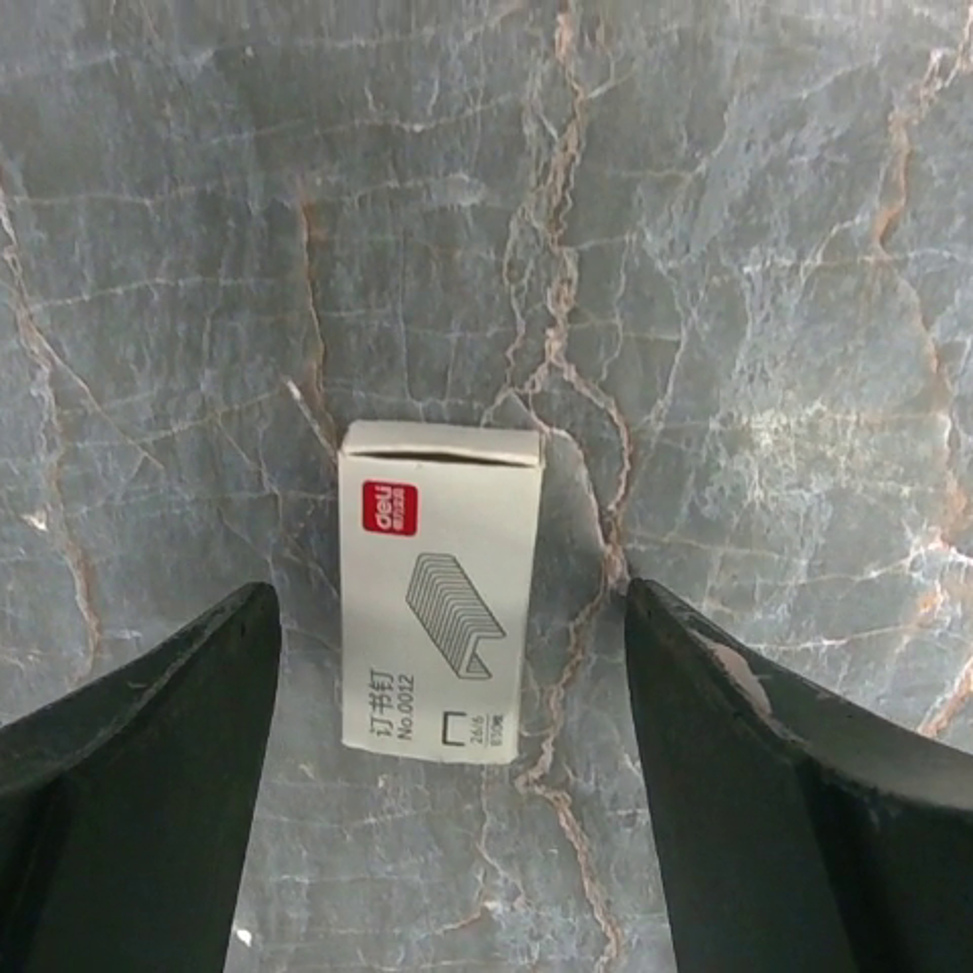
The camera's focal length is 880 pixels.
Compute the distance between the fingertips and the small white printed box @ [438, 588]. [centimetres] Answer in JSON.
=> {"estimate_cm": 1.5}
